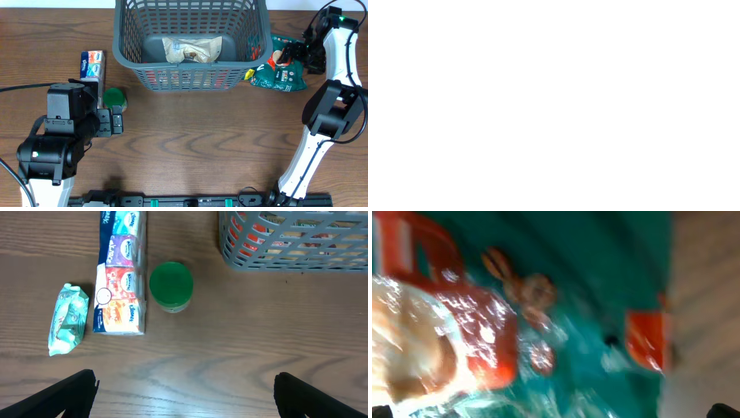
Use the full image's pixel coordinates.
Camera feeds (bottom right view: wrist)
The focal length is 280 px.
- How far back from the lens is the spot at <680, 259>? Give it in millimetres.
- 139 millimetres
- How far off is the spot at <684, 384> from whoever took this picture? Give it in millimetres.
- 162 millimetres
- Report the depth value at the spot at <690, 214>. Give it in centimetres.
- 13.2 centimetres
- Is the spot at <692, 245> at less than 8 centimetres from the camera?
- no
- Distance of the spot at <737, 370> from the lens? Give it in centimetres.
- 15.5 centimetres
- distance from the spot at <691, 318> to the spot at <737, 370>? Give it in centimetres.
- 4.3 centimetres
